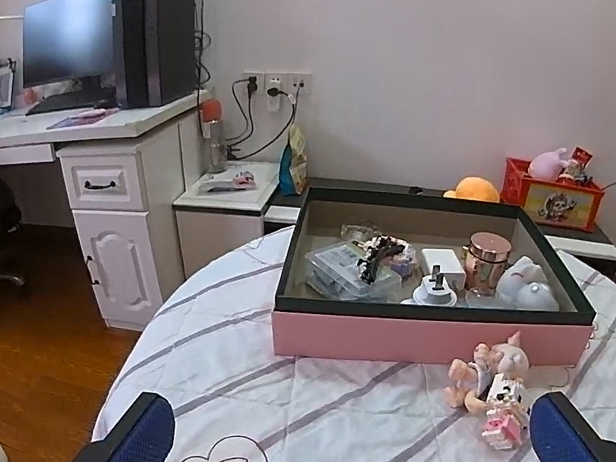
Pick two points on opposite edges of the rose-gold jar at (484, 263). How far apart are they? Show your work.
Actual size ≈ 6.3 cm
Opposite edges: (476, 290), (494, 234)
Size in the image = √((494 − 476)² + (290 − 234)²) = 59 px
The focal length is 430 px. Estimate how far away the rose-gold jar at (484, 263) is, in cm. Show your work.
Distance = focal length × actual size / size in the image = 430 × 6.3 / 59 = 45.9 cm
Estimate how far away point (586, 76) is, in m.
1.281
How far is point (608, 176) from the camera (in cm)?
146.2
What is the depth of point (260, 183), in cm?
139.2
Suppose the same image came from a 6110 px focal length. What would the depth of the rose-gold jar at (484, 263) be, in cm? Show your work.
Distance = focal length × actual size / size in the image = 6110 × 6.3 / 59 = 652.4 cm
